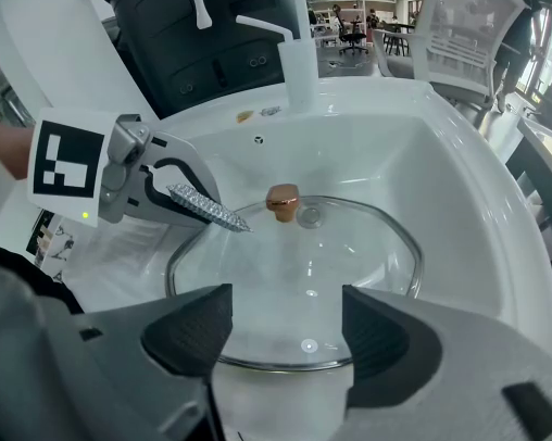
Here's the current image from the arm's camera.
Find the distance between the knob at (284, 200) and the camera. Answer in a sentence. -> In this image, the depth of the knob at (284, 200) is roughly 16.2 cm.
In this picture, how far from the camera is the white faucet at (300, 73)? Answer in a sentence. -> The photo places the white faucet at (300, 73) at a depth of 18.6 cm.
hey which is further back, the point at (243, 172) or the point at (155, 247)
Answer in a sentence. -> Comparing the point at (155, 247) and the point at (243, 172), the more distant object is the point at (243, 172).
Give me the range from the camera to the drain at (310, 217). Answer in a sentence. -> The distance from the camera to the drain at (310, 217) comes out to 32.7 cm.
